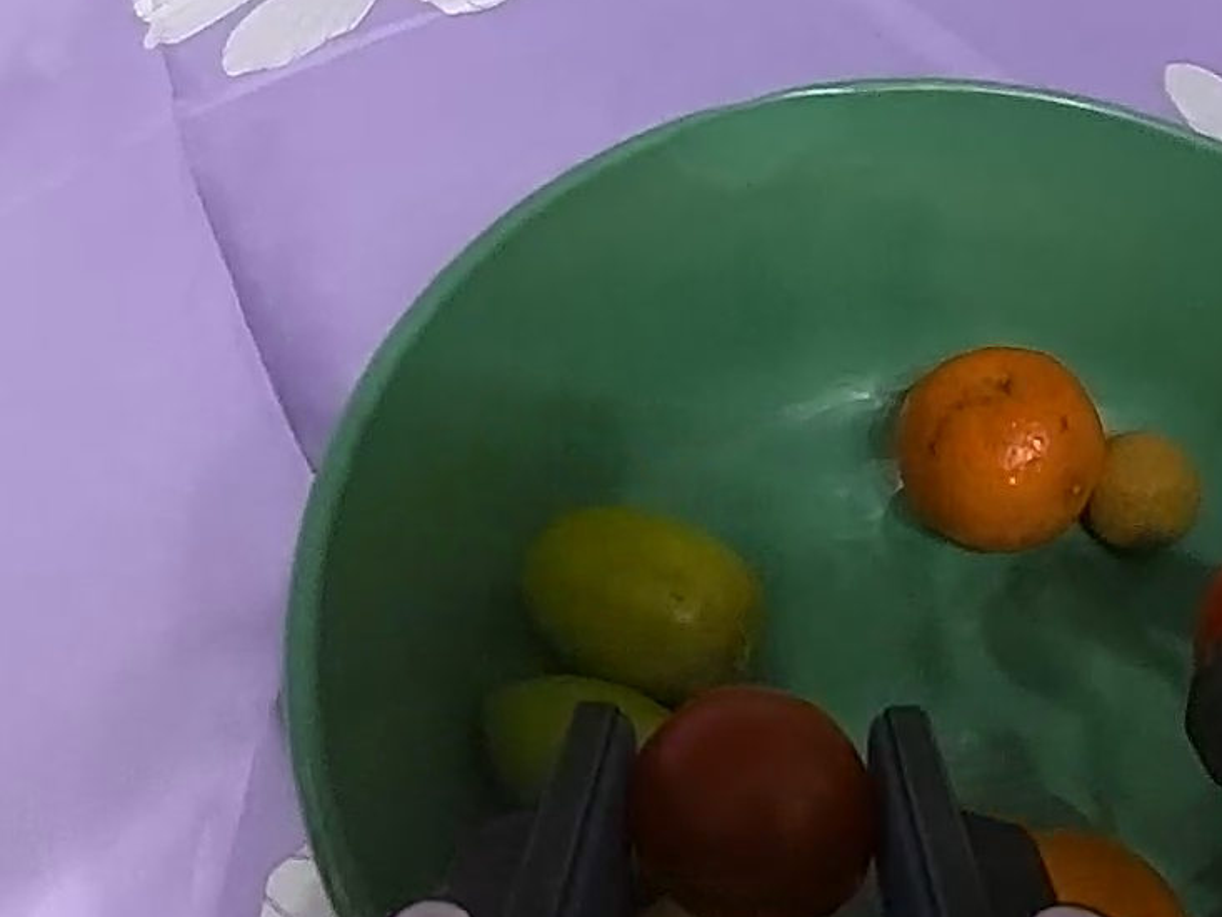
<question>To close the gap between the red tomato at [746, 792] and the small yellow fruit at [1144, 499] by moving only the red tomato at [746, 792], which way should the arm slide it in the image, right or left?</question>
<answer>Right</answer>
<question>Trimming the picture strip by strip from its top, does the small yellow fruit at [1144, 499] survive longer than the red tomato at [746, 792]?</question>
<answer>No</answer>
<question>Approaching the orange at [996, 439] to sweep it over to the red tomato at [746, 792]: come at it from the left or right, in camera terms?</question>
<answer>Right</answer>
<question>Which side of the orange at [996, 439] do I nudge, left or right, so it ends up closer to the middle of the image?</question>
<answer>Right</answer>
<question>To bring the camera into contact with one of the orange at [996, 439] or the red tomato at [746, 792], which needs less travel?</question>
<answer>The red tomato</answer>
